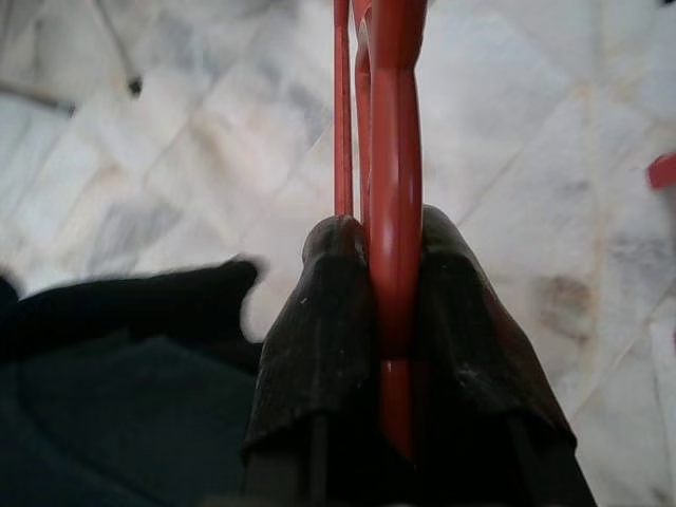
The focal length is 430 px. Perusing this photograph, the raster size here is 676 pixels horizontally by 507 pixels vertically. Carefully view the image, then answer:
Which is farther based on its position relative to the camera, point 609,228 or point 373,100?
point 609,228

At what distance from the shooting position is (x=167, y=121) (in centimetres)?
90.9

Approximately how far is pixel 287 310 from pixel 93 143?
3.450ft

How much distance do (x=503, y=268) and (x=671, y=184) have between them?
27.9 centimetres

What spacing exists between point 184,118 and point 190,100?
42 mm

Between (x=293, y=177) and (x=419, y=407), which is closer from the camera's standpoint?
(x=419, y=407)

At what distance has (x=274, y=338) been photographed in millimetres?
62

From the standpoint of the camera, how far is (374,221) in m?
0.07

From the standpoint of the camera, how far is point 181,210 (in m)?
0.85

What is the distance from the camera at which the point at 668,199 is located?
672 mm

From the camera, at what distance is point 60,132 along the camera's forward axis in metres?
0.96

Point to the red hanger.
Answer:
(392,211)

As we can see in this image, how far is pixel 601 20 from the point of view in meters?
0.77

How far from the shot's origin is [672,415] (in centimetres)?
61.1

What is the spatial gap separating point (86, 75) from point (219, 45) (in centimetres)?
33.6

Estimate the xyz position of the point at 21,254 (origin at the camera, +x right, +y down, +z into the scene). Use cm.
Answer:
(-68.4, 1.4, 91.3)

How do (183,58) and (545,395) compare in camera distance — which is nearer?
(545,395)

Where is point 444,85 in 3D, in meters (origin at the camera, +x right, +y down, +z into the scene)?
(0.198, -0.305, 0.796)
